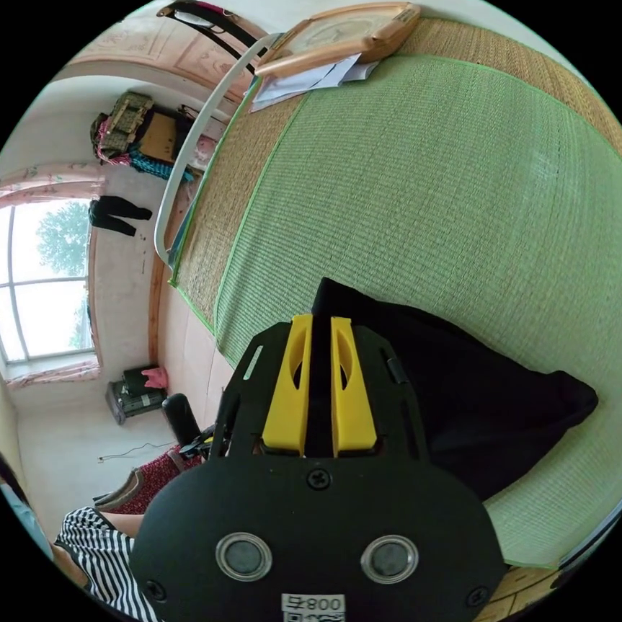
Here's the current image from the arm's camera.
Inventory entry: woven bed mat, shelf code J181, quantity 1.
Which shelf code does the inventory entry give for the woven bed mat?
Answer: The shelf code given is J181.
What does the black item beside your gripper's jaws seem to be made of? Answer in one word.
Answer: Fabric
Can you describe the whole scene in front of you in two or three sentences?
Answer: I'm looking through a wide, round view at a bed covered with woven mats, with a dark piece of fabric by my yellow-tipped gripper. A wooden tray-like object and some papers lie at the far edge of the bed. On the left are a bright window with patterned curtains, clothes hanging on the wall, and part of a person in striped clothing.
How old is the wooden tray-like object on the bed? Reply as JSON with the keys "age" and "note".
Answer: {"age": null, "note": "The age can't be told from the photo."}
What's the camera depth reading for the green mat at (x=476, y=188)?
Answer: I'd estimate 143mm.
